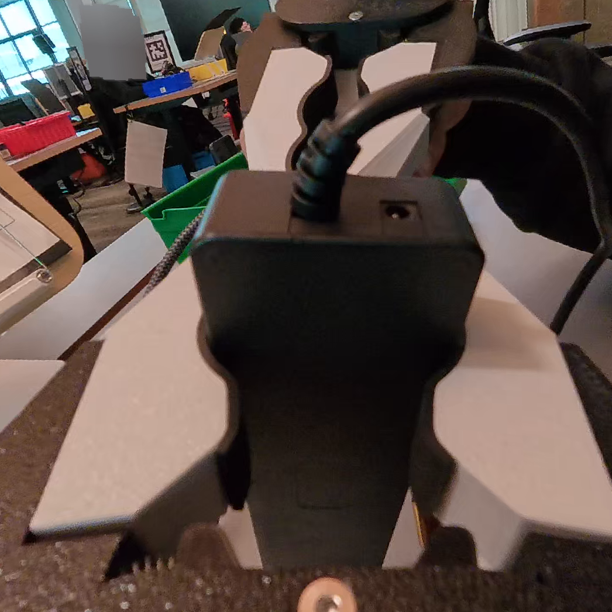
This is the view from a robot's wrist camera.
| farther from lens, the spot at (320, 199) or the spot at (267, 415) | the spot at (267, 415) |
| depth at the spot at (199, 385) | 84 millimeters |
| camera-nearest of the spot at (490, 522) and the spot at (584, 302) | the spot at (490, 522) |
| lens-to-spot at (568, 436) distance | 73 millimeters |
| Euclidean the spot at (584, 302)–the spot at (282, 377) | 333 millimeters |
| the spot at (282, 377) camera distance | 90 millimeters |
